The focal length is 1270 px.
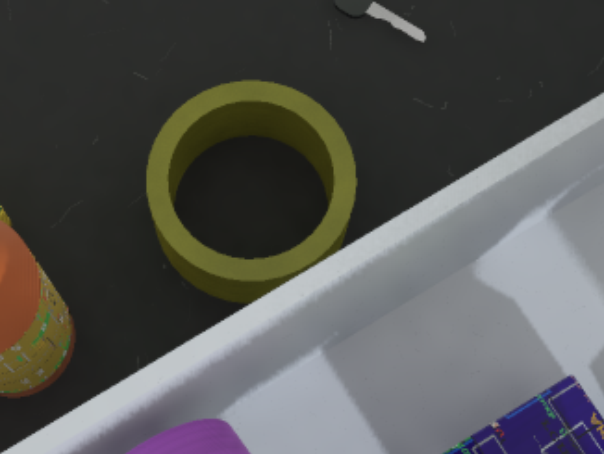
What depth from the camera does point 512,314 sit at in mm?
614

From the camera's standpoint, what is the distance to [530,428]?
1.758 ft

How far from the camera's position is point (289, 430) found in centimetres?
59.5

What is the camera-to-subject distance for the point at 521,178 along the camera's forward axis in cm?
48.1

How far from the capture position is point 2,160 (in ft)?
2.060

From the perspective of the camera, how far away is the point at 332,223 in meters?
0.576

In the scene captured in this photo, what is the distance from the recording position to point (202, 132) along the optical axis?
60.8 centimetres

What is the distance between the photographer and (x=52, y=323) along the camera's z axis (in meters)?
0.540

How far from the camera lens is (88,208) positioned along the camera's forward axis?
2.044ft
